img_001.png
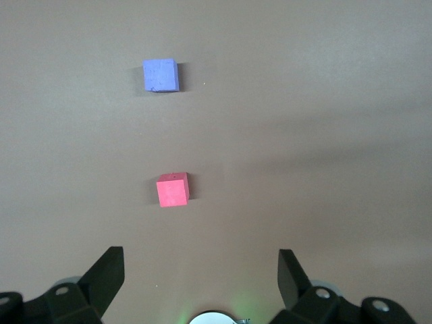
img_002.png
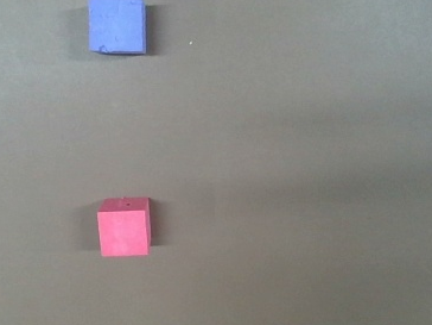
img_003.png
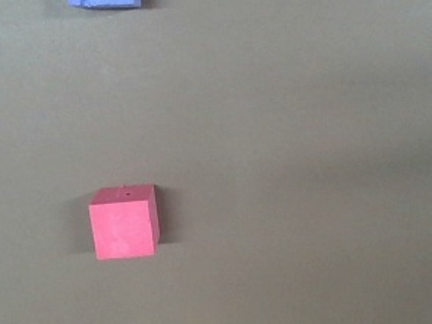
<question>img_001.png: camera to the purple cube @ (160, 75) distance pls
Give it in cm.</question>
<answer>51.5 cm.</answer>
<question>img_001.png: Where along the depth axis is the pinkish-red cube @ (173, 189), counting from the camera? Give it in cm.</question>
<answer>57.1 cm.</answer>
